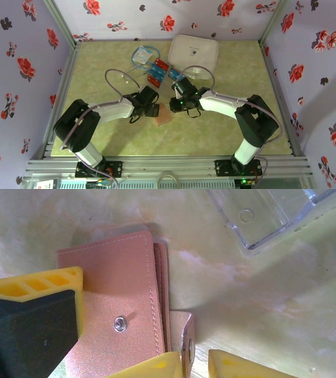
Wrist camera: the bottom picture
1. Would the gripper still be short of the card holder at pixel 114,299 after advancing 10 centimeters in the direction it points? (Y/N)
N
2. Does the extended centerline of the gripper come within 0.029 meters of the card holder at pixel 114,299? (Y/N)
N
